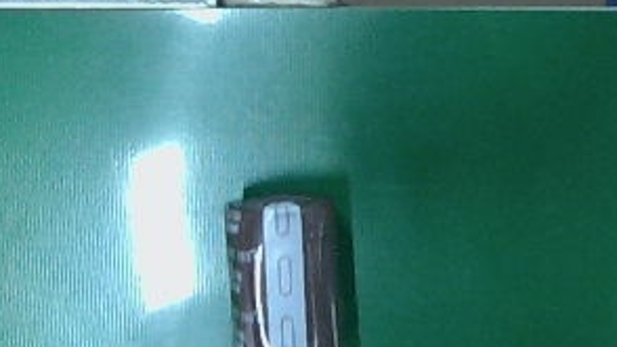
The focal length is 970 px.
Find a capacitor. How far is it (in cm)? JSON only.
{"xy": [282, 234], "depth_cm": 27.8}
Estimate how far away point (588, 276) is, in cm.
29.6
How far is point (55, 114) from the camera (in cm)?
28.0
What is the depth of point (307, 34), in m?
0.283
